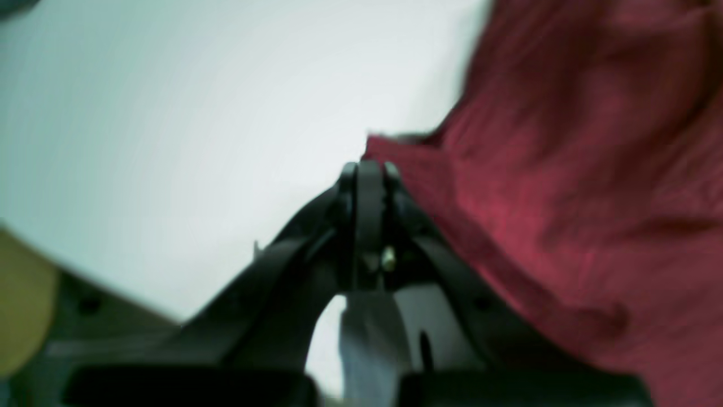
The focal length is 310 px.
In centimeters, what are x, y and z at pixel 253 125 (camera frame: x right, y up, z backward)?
(-7.8, 5.6, -21.1)

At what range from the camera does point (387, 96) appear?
18.5cm

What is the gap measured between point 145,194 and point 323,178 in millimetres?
148

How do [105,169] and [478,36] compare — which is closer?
[478,36]

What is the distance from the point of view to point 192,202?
0.220 metres

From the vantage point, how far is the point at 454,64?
0.576ft

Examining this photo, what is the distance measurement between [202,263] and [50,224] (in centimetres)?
17.1

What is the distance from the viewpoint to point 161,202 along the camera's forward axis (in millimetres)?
228

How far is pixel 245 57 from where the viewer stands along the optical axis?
219 millimetres

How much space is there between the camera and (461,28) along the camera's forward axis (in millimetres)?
176

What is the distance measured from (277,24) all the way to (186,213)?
14.9 centimetres

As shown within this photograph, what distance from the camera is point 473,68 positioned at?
0.169m

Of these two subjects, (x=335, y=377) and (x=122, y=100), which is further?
(x=122, y=100)

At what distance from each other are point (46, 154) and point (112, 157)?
0.089m

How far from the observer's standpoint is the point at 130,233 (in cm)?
23.4

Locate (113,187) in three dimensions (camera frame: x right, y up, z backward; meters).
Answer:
(-0.203, 0.015, -0.244)

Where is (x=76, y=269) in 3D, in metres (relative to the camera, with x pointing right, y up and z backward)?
(-0.239, -0.052, -0.248)

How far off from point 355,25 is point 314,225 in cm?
16.3

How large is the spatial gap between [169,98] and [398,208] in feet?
0.757

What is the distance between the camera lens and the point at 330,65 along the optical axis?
0.198 meters

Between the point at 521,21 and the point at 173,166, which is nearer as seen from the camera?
the point at 521,21
